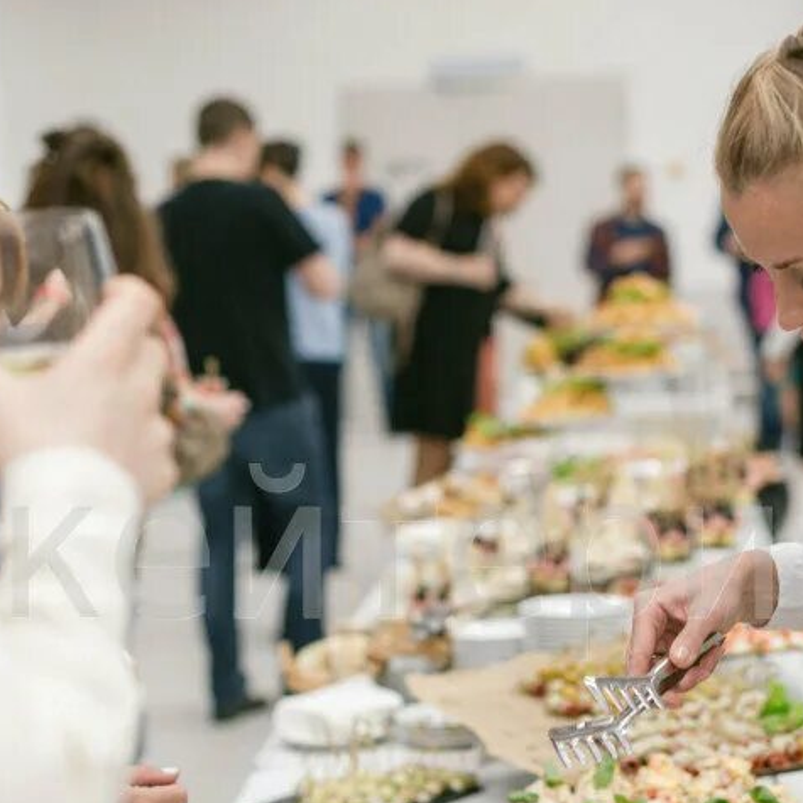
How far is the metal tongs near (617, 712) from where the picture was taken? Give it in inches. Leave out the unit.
89.2
